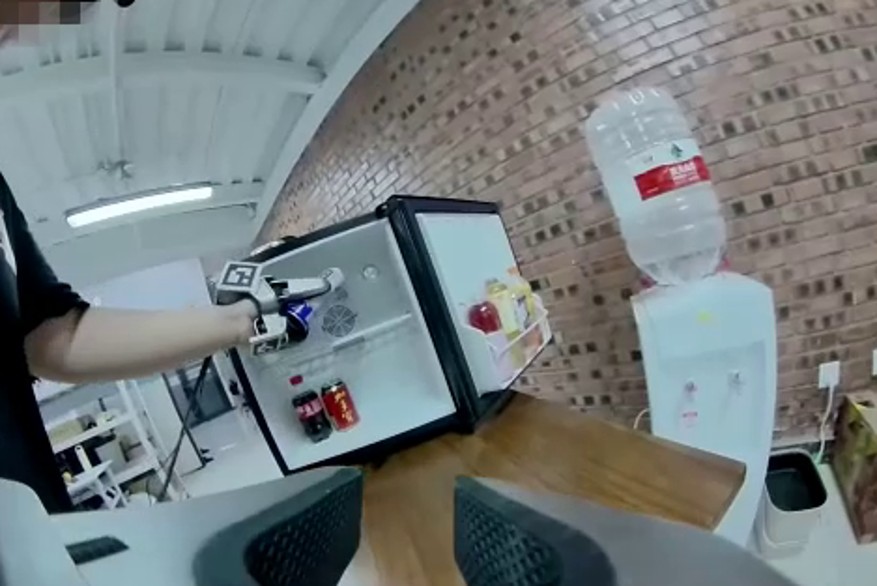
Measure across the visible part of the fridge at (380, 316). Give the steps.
Physical span ≈ 47.2 cm
Edge pixels: (342, 223), (429, 436)
Apparent span = √((429 - 342)² + (436 - 223)²) = 230 px
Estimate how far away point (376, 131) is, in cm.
141.0
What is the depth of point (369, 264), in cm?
74.3
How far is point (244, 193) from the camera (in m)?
2.640
